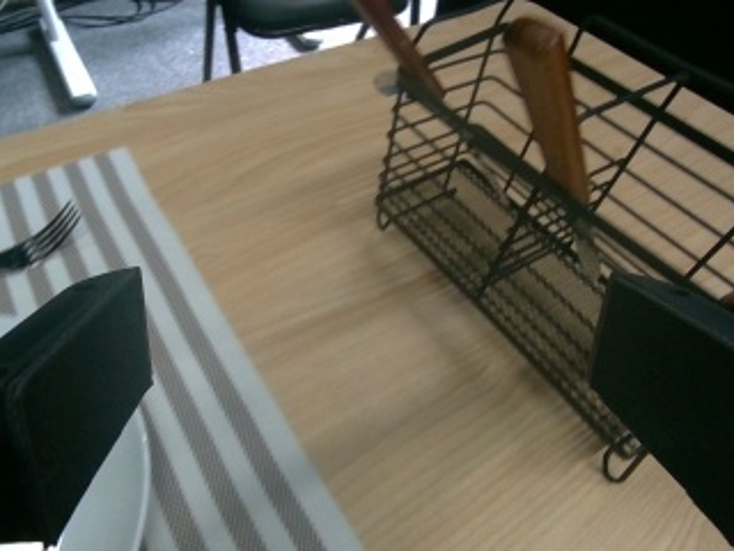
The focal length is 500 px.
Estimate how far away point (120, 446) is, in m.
0.24
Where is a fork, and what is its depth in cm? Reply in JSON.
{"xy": [28, 253], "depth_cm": 31.8}
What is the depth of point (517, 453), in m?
0.26
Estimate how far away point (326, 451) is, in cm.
25.3
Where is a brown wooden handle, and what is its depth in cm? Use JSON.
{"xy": [535, 40], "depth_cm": 13.1}
